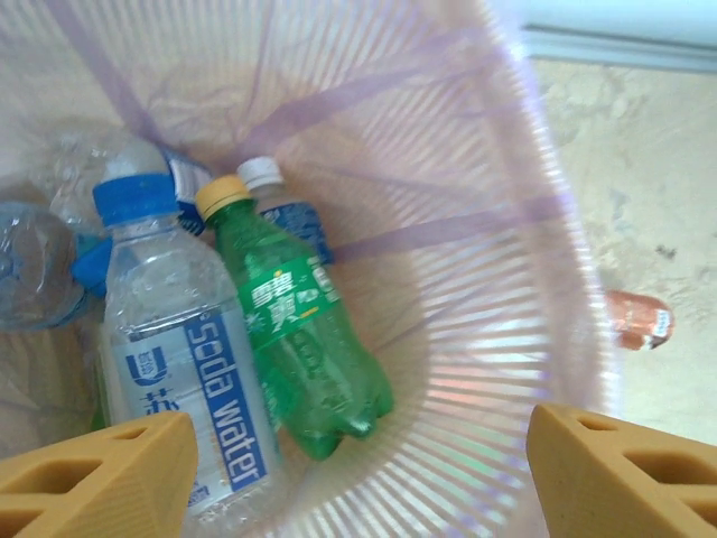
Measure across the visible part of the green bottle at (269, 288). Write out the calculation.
Real size: about 15.4 cm
Opposite edges: (211, 183), (351, 434)
Apparent size = sqrt((351 - 211)^2 + (434 - 183)^2) = 287 px
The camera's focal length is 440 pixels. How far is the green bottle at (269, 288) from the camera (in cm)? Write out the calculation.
Distance from the camera = focal length * real size / apparent size = 440 * 15.4 / 287 = 23.6 cm
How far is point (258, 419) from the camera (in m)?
0.190
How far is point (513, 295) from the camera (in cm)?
16.0
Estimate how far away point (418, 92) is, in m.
0.179
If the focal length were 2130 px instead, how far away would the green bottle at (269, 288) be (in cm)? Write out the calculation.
Distance from the camera = focal length * real size / apparent size = 2130 * 15.4 / 287 = 114.3 cm
